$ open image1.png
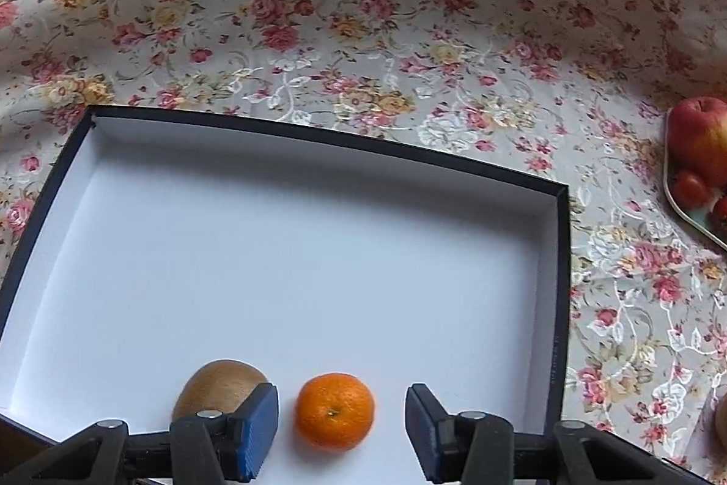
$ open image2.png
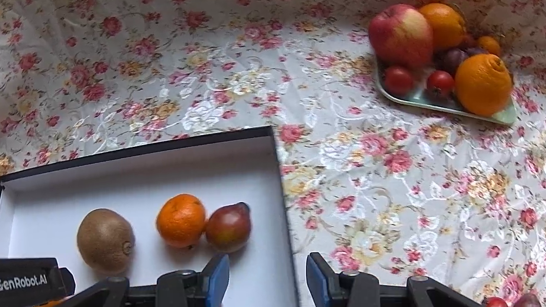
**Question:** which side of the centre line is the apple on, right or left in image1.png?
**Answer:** right

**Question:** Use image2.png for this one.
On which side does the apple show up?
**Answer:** right

